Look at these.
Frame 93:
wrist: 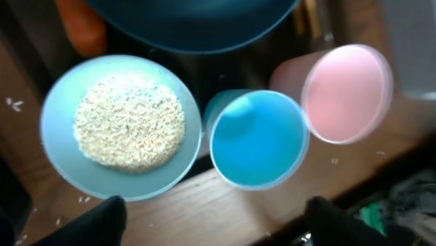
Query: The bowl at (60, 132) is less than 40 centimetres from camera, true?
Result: yes
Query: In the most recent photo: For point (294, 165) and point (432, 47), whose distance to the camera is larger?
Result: Probably point (432, 47).
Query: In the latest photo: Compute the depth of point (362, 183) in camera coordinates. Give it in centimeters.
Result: Roughly 32.0 centimetres.
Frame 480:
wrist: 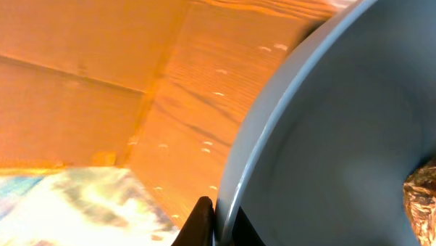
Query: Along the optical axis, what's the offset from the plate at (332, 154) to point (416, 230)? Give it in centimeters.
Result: That's about 2.4 centimetres.
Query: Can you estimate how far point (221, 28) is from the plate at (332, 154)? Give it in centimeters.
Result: That's roughly 41.6 centimetres.
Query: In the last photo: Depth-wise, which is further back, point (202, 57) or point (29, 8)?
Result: Point (202, 57) is the farther one.
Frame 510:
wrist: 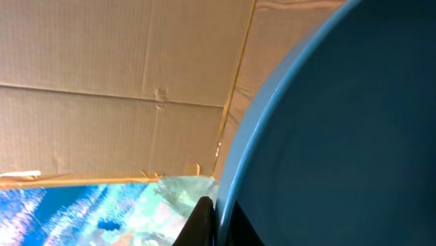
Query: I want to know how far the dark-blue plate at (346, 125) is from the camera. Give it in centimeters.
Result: The depth is 12.6 centimetres.
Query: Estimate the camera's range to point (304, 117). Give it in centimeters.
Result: 11.5 centimetres or so.
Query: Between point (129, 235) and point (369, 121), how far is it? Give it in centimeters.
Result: That's roughly 71.6 centimetres.
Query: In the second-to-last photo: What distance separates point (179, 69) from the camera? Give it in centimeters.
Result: I'd say 55.3 centimetres.
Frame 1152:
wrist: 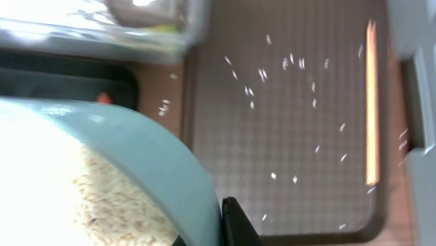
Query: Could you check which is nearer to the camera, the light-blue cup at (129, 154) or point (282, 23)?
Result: The light-blue cup at (129, 154), it seems.
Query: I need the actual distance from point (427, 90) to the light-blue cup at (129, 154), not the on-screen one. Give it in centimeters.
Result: Best guess: 42.2 centimetres.
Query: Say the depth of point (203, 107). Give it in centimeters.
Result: Maybe 30.0 centimetres.
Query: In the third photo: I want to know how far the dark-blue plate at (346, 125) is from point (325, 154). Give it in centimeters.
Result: Roughly 1.9 centimetres in a straight line.
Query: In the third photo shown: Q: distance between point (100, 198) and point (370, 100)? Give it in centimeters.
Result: Looks like 63.9 centimetres.
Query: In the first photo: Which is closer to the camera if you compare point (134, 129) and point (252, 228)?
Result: It's point (134, 129).
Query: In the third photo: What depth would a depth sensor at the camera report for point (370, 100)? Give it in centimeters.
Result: Maybe 12.4 centimetres.
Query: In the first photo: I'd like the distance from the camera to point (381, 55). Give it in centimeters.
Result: Looks like 27.7 centimetres.
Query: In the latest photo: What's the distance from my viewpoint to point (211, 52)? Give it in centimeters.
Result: Approximately 30.7 centimetres.
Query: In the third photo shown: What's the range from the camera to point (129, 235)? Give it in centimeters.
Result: Depth: 66.9 centimetres.
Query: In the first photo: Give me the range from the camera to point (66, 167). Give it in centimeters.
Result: 18.3 centimetres from the camera.
